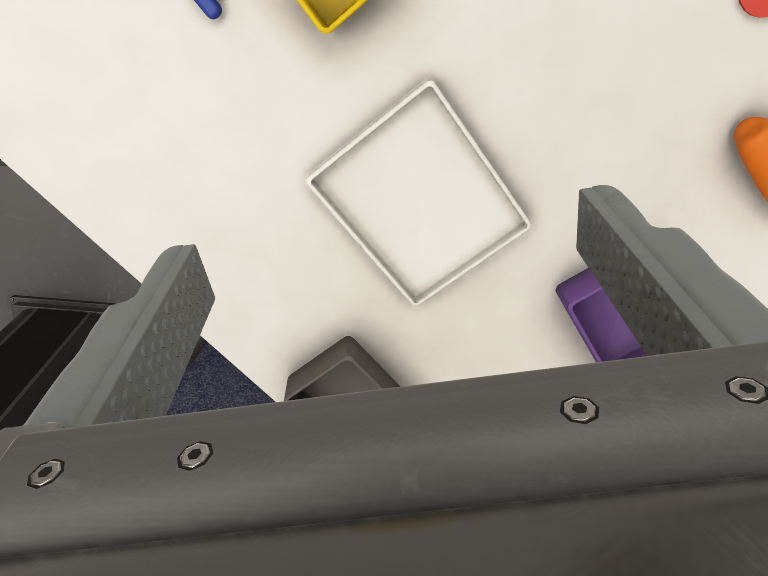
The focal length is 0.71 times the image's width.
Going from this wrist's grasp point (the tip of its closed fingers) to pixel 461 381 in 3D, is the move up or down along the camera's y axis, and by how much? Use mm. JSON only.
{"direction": "down", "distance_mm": 26}

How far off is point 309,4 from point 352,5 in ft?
0.101

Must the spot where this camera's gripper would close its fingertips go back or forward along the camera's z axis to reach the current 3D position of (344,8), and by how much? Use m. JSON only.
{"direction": "forward", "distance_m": 0.148}

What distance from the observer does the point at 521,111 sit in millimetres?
347

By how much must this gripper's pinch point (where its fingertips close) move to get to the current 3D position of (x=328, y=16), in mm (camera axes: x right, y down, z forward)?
(-33, -143, 150)

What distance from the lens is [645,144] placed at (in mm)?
361

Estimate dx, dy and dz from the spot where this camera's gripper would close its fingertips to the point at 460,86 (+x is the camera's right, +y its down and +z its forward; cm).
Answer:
(4.6, -11.2, 17.4)

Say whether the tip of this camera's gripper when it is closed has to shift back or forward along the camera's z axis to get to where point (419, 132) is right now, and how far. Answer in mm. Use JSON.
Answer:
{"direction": "forward", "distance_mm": 183}

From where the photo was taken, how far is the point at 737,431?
6.4 cm

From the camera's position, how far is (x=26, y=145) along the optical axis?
1.117 ft

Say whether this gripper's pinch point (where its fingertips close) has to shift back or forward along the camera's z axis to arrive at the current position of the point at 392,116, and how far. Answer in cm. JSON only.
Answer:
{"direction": "forward", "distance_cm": 17.8}

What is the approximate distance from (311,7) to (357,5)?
3.1 centimetres

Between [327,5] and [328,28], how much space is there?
2.9cm

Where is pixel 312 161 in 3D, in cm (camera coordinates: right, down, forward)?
(-4.6, -8.2, 35.4)

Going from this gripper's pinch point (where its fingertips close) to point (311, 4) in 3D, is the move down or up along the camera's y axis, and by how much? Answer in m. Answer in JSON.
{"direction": "up", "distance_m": 0.147}

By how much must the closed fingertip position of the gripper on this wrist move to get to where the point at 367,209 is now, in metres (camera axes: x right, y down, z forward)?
(-0.012, -0.040, 0.205)

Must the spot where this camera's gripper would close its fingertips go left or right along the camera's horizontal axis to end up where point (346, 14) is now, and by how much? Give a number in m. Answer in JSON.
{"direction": "left", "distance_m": 0.021}

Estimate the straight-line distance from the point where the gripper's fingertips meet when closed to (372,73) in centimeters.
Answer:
20.5

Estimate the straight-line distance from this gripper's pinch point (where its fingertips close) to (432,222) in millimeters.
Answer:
216

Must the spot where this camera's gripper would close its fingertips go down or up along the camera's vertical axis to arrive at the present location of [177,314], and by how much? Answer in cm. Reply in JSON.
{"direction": "down", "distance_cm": 1.9}
